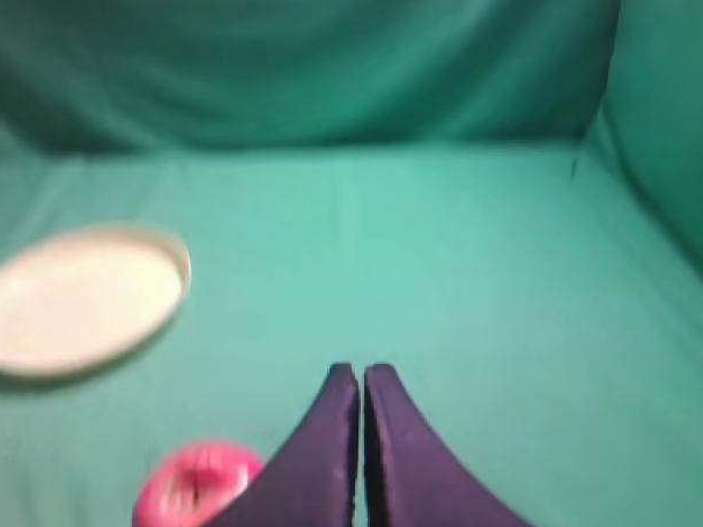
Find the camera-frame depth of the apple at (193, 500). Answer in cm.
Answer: roughly 31.1 centimeters
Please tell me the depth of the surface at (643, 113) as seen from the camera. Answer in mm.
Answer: roughly 618 millimeters
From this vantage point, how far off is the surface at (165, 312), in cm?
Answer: roughly 52.6 centimeters
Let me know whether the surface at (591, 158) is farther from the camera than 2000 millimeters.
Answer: no
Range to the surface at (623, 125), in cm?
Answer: roughly 65.9 centimeters
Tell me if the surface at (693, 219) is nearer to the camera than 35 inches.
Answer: yes
